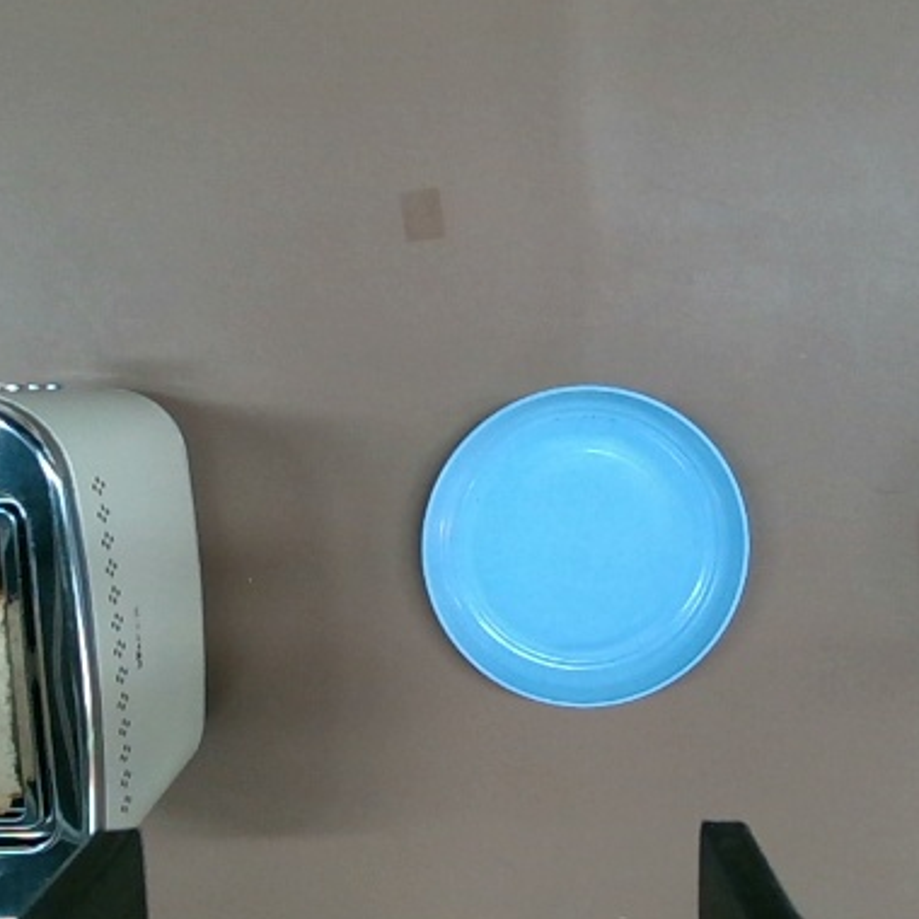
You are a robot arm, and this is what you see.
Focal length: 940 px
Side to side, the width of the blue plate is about 7.8 inches.
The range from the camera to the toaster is 16.1 inches.
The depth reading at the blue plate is 22.9 inches.
